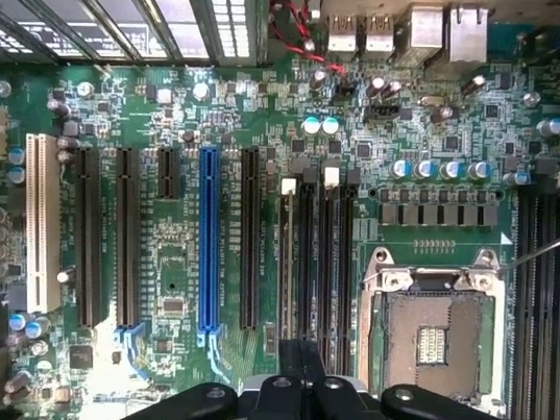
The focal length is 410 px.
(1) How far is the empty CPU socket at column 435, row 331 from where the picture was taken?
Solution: 213 millimeters.
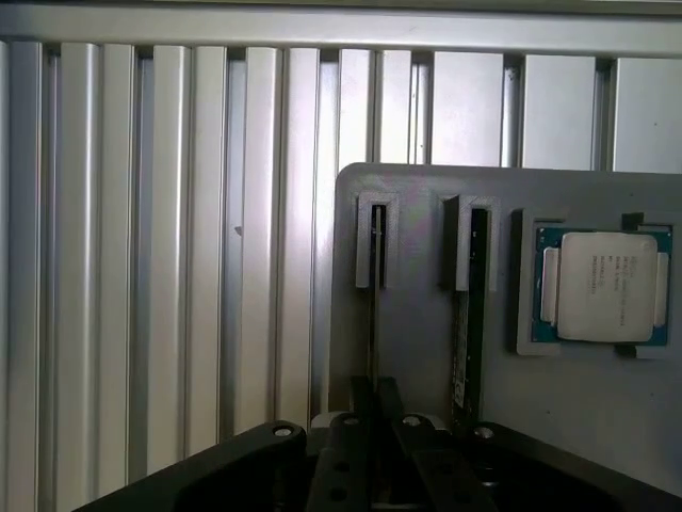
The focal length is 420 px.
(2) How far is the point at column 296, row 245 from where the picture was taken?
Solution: 184 millimeters.
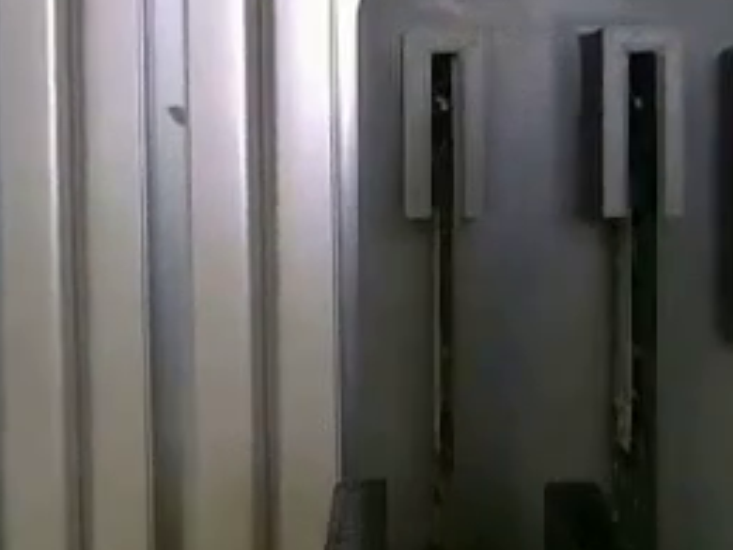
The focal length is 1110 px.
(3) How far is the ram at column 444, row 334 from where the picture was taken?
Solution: 227 millimeters.
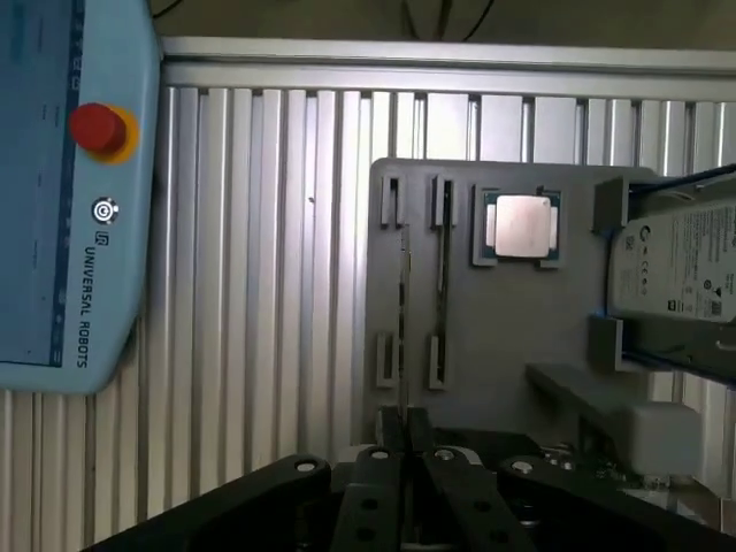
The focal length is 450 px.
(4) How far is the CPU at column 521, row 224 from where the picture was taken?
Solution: 309 millimeters.
